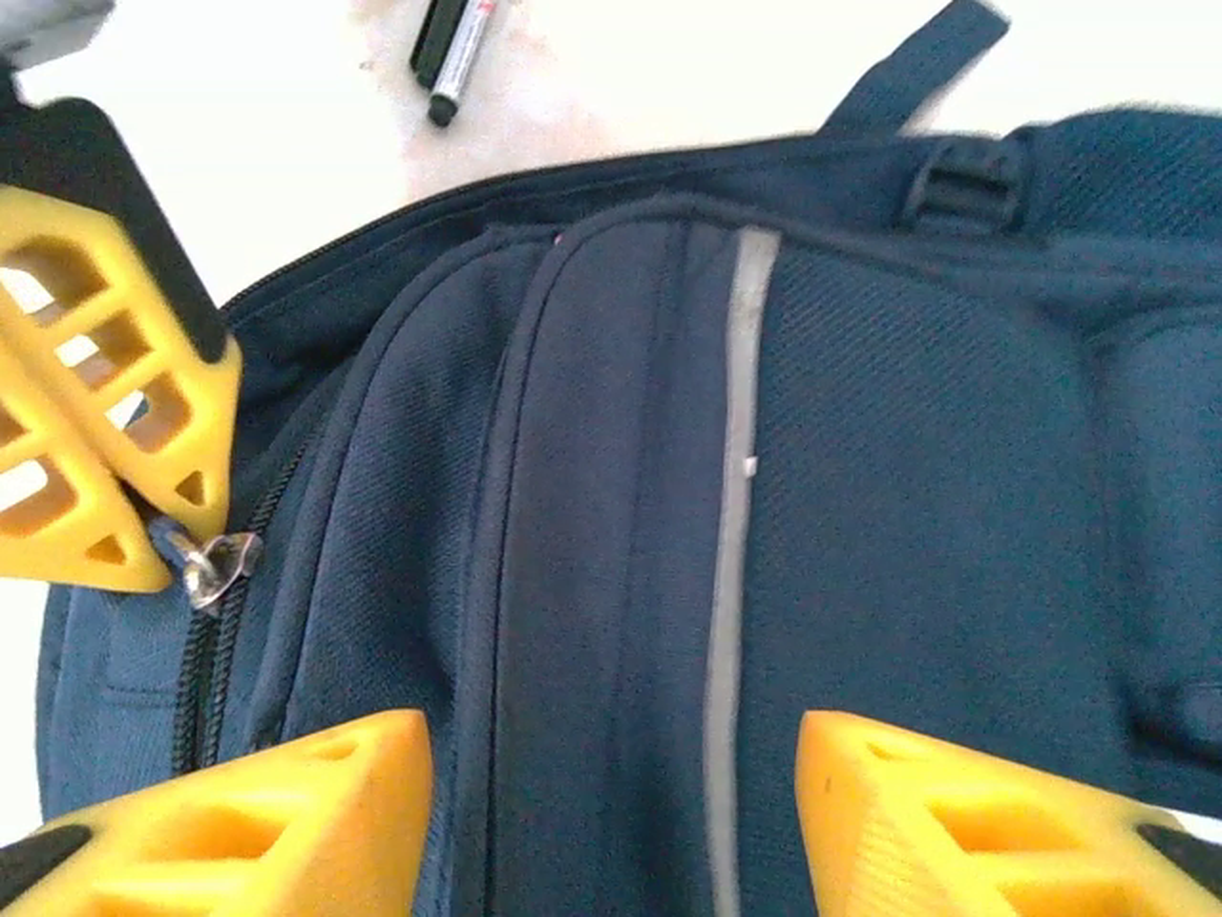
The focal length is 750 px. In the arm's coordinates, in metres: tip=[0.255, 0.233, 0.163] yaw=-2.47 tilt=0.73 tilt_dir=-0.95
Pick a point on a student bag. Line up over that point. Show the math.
Student bag: pixel (898, 480)
Spot straight below the gripper: (604, 730)
Gap right in the image ≈ 0.071 m
Gap up in the image ≈ 0.055 m
Image right, in the arm's axes = (cos(yaw), sin(yaw)) = (cos(-2.47), sin(-2.47)) = (-0.783, -0.622)
Image up, in the arm's axes = (-sin(yaw), cos(yaw)) = (0.622, -0.783)
Move = gap right * image right + gap up * image up = 0.071 * (-0.783, -0.622) + 0.055 * (0.622, -0.783) = (-0.021, -0.087) m
Goal = tip + move = (0.255, 0.233) + (-0.021, -0.087) = (0.234, 0.146) m
Length of the move = sqrt((-0.021)^2 + (-0.087)^2) = 0.089 m
Lined up before moving (within 0.02 m)? 0.089 >= 0.02, so no
